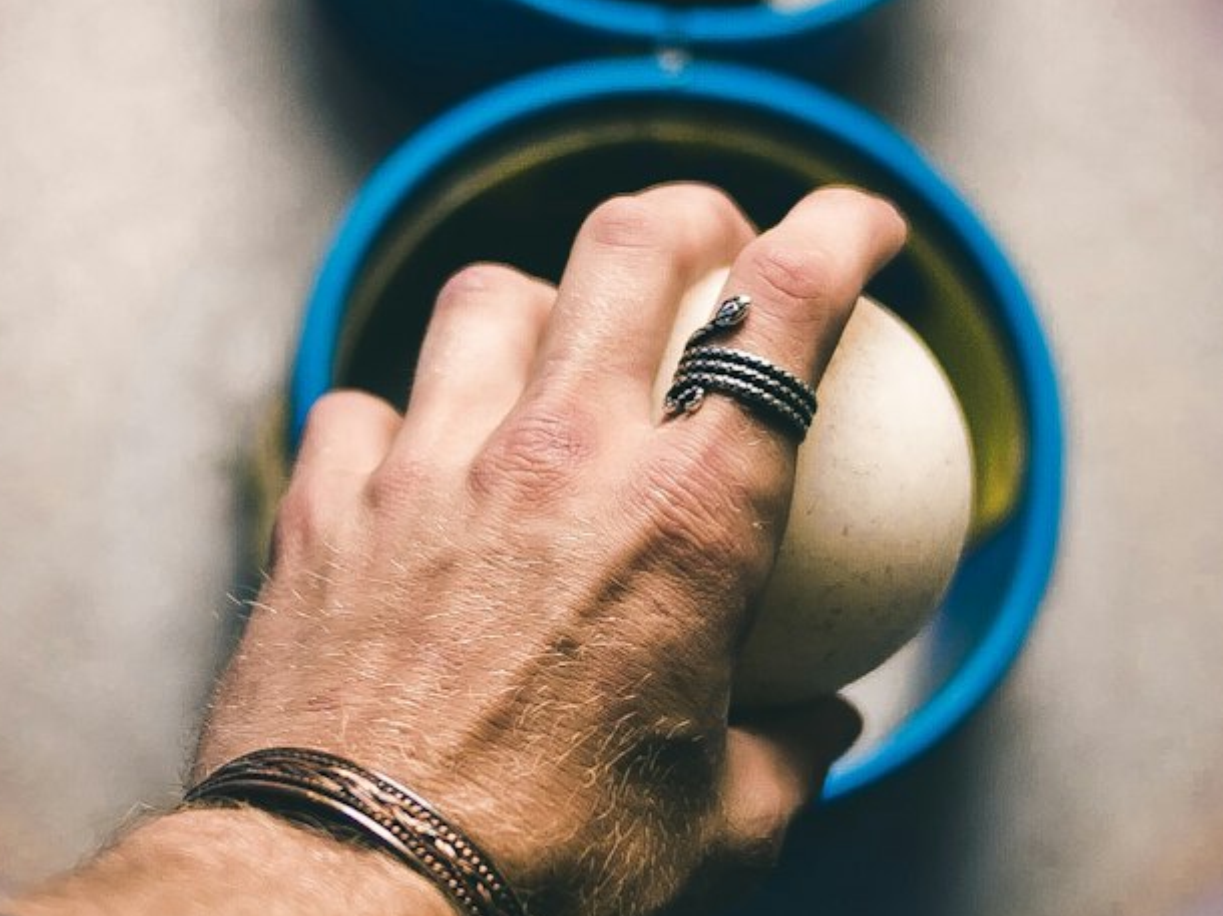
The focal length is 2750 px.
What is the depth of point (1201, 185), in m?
0.785
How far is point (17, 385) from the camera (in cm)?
70.4
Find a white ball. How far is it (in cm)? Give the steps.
Location: (855, 508)
Endpoints: (831, 694), (885, 313)
Size in the image = sqrt((885 - 831)^2 + (694 - 313)^2) = 385 px
Real size: about 7.9 cm
Distance = focal length * real size / size in the image = 2750 * 7.9 / 385 = 56.4 cm
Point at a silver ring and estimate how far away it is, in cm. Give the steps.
Location: (740, 377)
Endpoints: (682, 347), (812, 415)
Size in the image = sqrt((812 - 682)^2 + (415 - 347)^2) = 147 px
Real size: about 2.6 cm
Distance = focal length * real size / size in the image = 2750 * 2.6 / 147 = 48.6 cm
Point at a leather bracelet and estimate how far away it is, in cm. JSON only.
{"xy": [410, 844], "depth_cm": 42.2}
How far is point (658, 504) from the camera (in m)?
0.470
